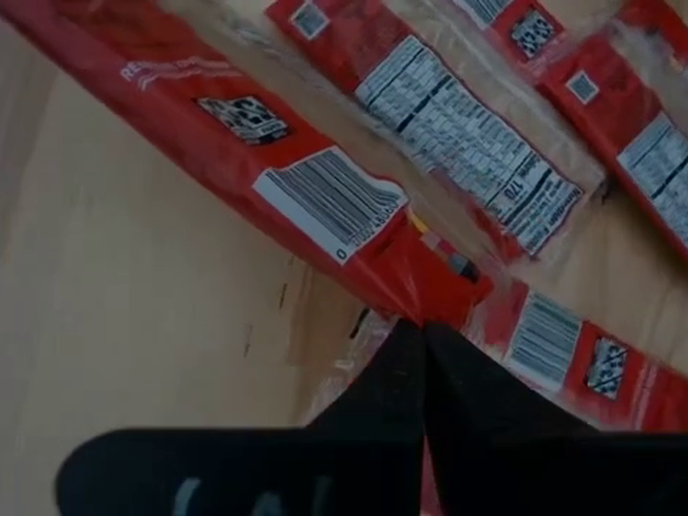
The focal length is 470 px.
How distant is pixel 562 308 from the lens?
189mm

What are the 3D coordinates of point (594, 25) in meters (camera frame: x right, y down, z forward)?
(0.124, -0.116, 0.220)

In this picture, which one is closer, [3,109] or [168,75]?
[168,75]

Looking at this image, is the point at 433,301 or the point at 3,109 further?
the point at 3,109

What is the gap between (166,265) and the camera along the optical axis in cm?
17.9

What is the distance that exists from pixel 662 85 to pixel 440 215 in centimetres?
16.6

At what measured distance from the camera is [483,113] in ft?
0.659

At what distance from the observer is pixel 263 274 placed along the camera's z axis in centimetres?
18.4

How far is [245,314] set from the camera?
18.1 centimetres

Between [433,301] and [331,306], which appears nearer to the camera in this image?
[433,301]

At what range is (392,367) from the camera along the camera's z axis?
3.08 inches

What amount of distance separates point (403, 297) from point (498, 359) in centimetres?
9.1

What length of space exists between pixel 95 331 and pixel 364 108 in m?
0.132

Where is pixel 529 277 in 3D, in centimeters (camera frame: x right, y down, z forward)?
(8.4, 0.9, 20.2)

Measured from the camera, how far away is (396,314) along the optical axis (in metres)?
0.104

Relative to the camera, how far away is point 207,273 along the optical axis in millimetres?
181

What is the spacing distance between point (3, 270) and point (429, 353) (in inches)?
6.16

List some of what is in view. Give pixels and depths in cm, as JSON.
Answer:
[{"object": "barcode", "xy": [333, 201], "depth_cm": 10.9}]
